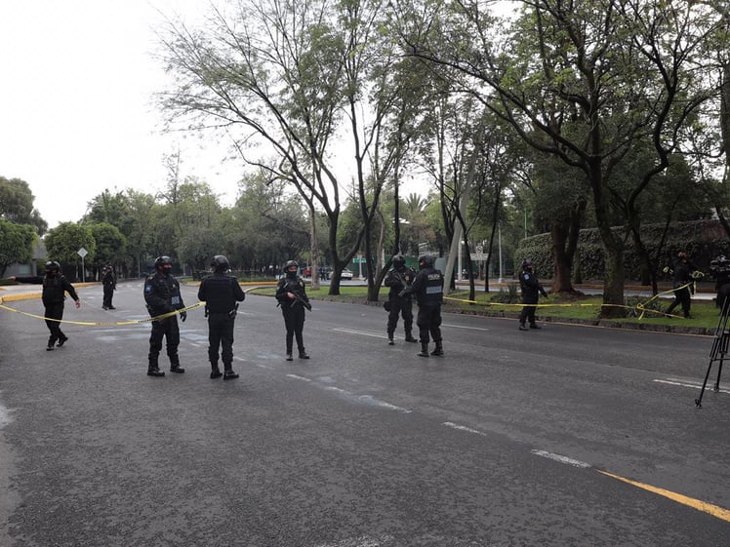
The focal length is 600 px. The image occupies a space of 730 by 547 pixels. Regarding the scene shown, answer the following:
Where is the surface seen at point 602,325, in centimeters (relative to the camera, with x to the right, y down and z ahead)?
(643, 140, 1628)

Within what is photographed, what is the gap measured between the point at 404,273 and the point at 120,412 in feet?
23.3

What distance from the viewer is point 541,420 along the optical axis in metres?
5.98

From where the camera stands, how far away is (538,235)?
4535 cm

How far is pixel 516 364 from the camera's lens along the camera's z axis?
9537 mm

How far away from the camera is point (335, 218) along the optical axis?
31.5 metres

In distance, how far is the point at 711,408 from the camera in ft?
21.1

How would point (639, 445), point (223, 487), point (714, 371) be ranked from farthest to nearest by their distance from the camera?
point (714, 371) > point (639, 445) > point (223, 487)

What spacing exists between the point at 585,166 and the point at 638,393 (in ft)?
36.7

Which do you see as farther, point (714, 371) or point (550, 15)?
point (550, 15)

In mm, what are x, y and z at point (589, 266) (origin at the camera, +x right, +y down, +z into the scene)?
(14958, -455, 40037)

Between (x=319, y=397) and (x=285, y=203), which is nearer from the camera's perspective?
(x=319, y=397)

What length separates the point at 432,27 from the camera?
1639 centimetres

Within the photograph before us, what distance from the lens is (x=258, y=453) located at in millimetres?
5003

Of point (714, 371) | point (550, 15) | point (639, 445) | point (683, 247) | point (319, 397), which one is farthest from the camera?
point (683, 247)

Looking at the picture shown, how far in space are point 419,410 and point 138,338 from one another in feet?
29.0

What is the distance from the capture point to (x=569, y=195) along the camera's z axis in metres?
22.7

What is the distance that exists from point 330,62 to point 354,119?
2.93 m

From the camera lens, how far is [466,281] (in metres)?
55.7

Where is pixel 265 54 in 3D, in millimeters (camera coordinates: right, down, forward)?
(-4589, -10170, 27654)

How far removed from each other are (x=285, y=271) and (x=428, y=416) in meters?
4.74

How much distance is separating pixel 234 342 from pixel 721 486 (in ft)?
32.4

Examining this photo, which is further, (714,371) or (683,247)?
(683,247)
